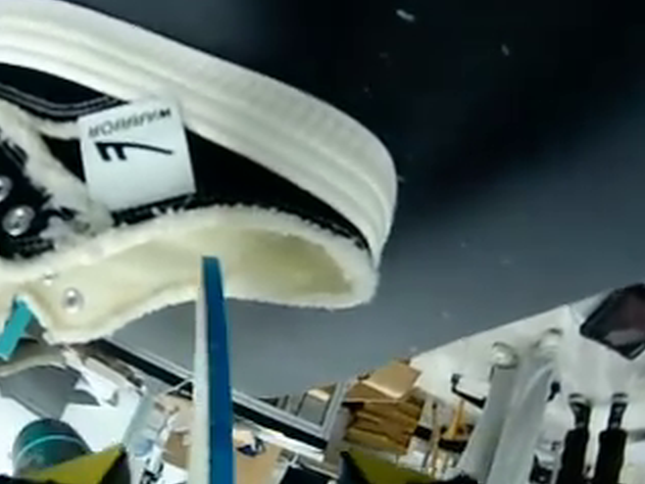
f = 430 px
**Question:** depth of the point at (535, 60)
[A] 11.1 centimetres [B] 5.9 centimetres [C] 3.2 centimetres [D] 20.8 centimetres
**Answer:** [A]

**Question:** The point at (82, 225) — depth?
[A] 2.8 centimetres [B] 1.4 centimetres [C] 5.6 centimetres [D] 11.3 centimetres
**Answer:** [D]

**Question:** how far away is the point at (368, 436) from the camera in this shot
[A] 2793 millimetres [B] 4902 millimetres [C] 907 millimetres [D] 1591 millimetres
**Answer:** [A]

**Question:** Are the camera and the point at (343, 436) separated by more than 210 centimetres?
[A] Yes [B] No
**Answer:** [A]

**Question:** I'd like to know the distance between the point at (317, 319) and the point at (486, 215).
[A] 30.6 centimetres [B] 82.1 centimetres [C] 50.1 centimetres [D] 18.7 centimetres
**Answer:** [D]

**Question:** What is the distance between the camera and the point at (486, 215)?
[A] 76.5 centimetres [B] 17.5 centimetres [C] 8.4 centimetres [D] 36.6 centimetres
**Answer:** [B]

